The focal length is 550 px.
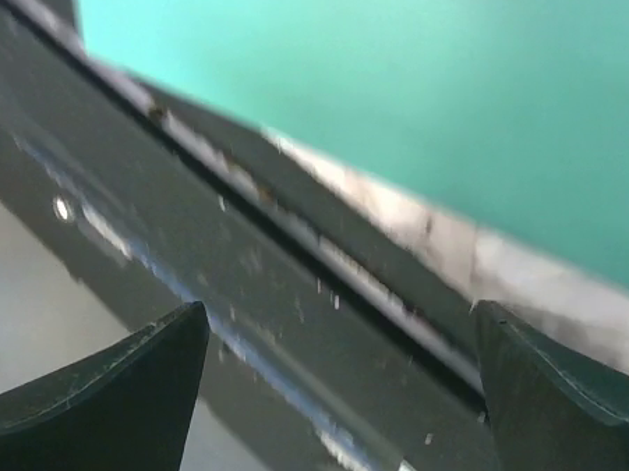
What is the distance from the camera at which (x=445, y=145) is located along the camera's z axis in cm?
13.1

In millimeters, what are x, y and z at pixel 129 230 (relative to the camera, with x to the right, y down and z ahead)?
(-83, -2, 254)

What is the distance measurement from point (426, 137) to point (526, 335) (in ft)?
0.175

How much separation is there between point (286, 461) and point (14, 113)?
0.692 ft

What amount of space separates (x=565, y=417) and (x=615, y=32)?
0.233 ft

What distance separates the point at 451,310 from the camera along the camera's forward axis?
15.7 centimetres

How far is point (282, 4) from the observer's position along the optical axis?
0.471 feet

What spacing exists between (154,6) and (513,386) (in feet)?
0.482

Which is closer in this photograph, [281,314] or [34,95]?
[281,314]

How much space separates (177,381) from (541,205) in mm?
92

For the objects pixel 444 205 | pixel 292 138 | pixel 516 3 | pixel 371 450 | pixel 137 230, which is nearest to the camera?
pixel 516 3

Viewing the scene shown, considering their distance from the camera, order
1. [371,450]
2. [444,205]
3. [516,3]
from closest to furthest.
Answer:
[516,3]
[444,205]
[371,450]

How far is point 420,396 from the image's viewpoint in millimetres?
180

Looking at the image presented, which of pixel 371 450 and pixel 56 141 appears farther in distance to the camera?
pixel 56 141

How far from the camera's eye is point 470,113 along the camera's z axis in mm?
124

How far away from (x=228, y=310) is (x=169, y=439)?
0.113 meters

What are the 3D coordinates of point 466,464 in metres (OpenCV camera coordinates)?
(0.051, 0.077, 0.179)

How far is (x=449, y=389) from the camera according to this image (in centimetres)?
17.2

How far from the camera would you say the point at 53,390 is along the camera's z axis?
0.090m

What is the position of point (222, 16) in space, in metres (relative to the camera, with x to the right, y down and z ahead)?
(-0.026, -0.062, 0.156)

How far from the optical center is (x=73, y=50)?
0.229m

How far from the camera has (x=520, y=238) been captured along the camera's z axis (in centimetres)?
12.9

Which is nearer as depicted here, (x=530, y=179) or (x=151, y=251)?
(x=530, y=179)
